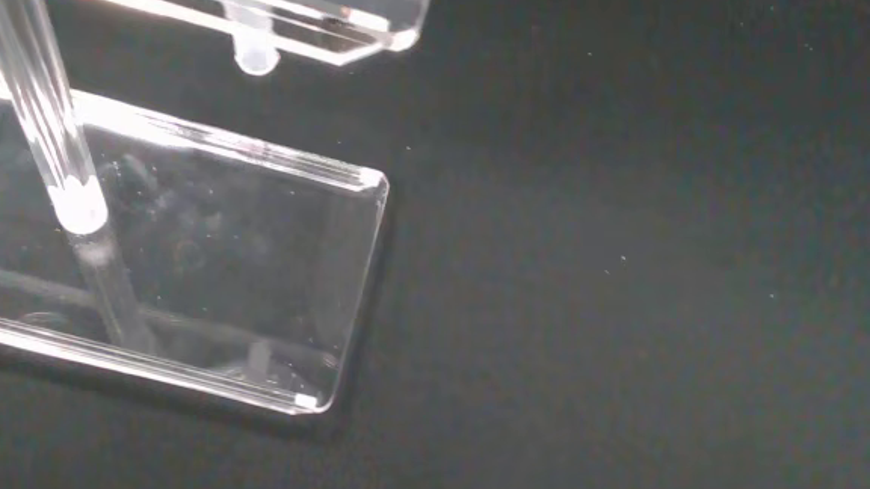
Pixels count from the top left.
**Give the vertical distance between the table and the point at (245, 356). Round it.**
Its height is 0 in.

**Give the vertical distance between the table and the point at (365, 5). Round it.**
It's 7 in up.

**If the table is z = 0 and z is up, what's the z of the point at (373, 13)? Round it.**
Its height is 7 in.

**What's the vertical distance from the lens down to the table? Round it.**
It's 12 in up.

